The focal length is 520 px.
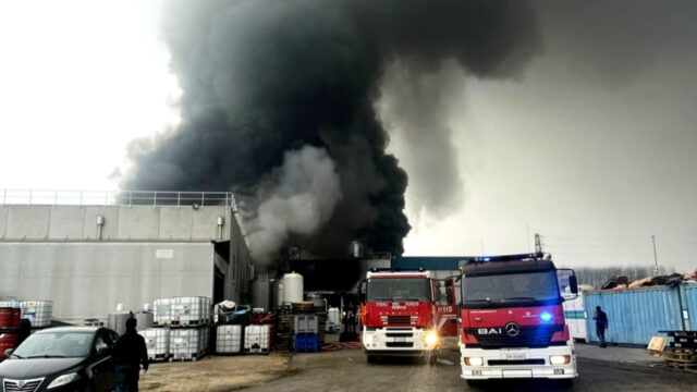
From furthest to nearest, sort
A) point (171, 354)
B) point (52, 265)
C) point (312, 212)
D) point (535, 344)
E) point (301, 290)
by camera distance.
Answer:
point (312, 212) → point (301, 290) → point (52, 265) → point (171, 354) → point (535, 344)

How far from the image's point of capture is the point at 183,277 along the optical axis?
2608 centimetres

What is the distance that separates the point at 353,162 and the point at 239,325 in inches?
1170

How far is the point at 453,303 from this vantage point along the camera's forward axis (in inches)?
568

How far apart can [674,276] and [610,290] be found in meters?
2.35

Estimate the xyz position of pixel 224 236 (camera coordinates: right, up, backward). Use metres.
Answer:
(-6.52, -2.15, -27.53)

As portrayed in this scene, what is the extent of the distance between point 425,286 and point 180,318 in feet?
32.3

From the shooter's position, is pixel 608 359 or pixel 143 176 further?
pixel 143 176

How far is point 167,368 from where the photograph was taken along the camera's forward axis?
55.8 ft

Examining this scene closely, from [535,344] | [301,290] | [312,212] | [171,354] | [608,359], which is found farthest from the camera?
[312,212]

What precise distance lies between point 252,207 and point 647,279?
30.1 meters

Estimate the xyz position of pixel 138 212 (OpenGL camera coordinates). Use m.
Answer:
(-10.88, -0.88, -27.09)

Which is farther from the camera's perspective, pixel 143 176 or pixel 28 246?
pixel 143 176

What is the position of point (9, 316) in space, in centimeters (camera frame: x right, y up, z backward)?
(-1103, -391, -1697)

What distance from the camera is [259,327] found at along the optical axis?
2175 cm

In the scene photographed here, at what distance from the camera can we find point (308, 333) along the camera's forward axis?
74.5 feet

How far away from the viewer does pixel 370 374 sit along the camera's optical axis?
13578 millimetres

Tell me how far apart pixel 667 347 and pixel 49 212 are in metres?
27.3

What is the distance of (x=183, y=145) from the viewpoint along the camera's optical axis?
4566cm

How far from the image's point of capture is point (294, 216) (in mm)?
40094

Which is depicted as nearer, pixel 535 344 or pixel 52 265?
pixel 535 344

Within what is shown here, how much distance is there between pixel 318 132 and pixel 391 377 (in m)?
38.7

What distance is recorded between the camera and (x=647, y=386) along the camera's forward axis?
33.9ft
